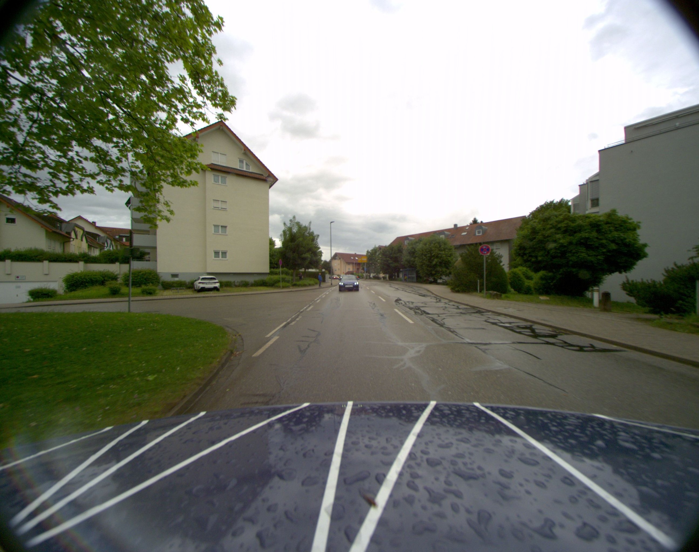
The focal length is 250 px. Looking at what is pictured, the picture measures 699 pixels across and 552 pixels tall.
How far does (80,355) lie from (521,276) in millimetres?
32512

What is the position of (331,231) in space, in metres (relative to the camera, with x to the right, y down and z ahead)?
(-2.66, -6.57, 34.06)

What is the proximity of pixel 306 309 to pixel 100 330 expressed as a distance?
7176 millimetres

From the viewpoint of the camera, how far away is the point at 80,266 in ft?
81.2

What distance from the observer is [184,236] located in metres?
25.8

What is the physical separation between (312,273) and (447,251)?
1000 inches

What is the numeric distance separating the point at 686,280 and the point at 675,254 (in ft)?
52.8

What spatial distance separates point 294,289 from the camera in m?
25.6

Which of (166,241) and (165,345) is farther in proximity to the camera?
(166,241)

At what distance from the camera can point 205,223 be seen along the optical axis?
2759 centimetres

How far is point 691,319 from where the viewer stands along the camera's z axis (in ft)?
19.6

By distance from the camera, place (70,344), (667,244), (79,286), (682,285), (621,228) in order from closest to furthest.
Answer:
1. (70,344)
2. (682,285)
3. (621,228)
4. (667,244)
5. (79,286)

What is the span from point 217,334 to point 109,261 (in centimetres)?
3312

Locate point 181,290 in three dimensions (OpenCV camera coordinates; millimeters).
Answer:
(-16208, 1125, 23483)

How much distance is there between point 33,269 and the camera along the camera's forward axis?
907 inches

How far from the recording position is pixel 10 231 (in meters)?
31.8

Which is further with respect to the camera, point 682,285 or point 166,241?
point 166,241

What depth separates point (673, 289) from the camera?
757 cm

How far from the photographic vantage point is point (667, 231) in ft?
53.8

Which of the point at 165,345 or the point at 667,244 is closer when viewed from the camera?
the point at 165,345

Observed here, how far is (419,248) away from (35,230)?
5262 centimetres

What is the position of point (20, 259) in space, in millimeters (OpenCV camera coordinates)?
(-31083, -1820, 23117)

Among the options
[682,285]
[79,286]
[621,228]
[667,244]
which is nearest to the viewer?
[682,285]
